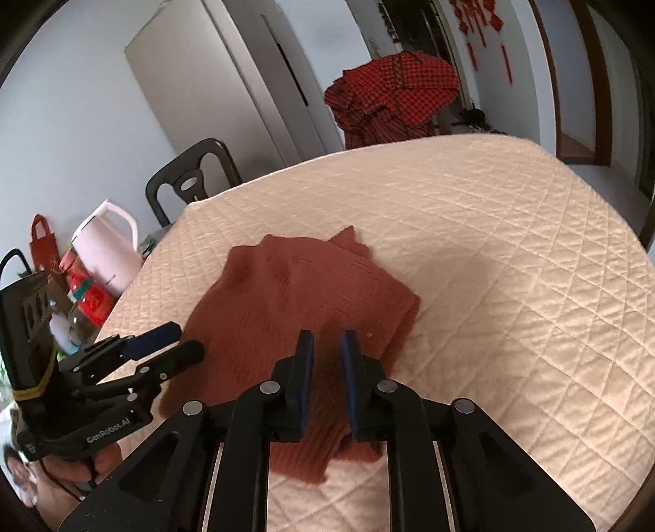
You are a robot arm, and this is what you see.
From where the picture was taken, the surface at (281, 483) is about 11.5 centimeters away.
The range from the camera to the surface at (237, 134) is 93.6 centimeters.
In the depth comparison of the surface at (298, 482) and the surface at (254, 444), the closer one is the surface at (254, 444).
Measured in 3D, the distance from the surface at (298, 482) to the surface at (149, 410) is 9.7 centimeters.
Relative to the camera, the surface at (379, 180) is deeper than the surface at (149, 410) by 24.5 centimeters.
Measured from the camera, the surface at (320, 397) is 11.9 centimeters away.
